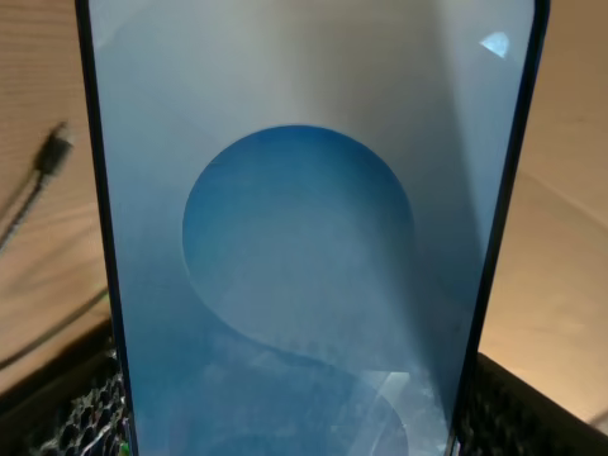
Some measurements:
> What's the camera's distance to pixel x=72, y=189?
Close to 28 cm.
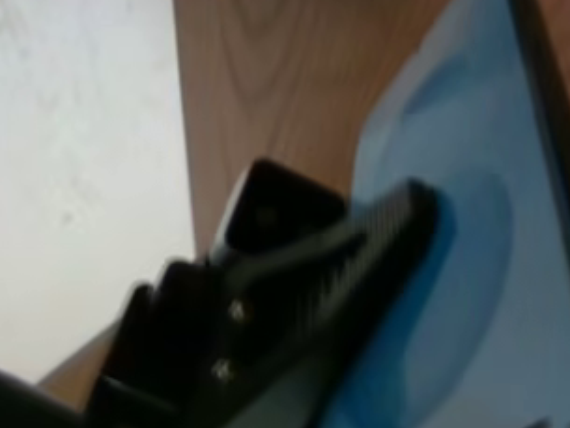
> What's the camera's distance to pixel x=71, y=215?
Close to 65 cm.
